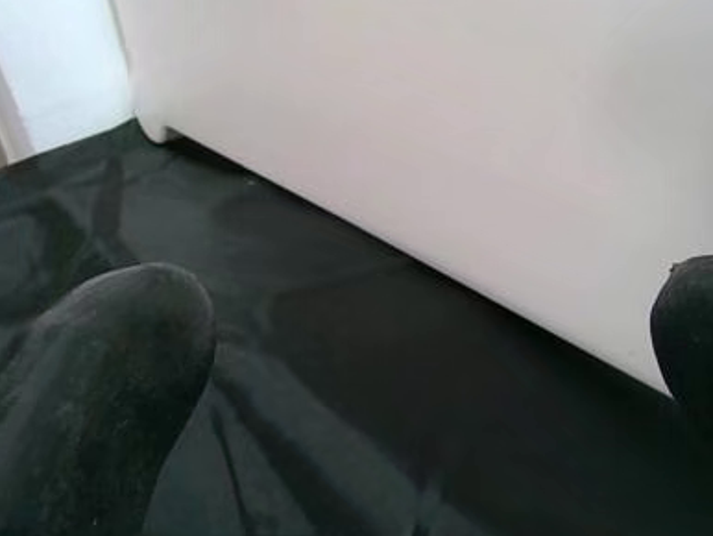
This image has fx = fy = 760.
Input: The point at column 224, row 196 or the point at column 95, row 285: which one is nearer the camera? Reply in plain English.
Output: The point at column 95, row 285 is nearer the lens.
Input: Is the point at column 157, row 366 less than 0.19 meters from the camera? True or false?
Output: true
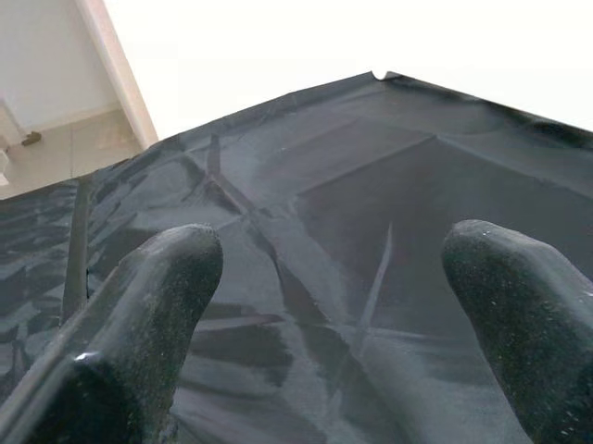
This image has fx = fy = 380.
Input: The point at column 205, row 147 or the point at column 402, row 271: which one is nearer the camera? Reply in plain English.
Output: The point at column 402, row 271 is nearer the lens.
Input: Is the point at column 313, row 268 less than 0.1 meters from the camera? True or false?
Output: false
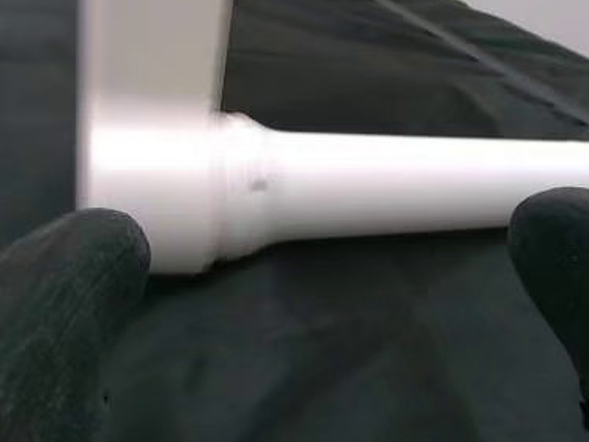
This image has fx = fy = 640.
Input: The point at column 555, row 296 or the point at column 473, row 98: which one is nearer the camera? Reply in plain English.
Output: The point at column 555, row 296 is nearer the lens.
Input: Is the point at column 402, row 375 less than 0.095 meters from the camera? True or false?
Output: false
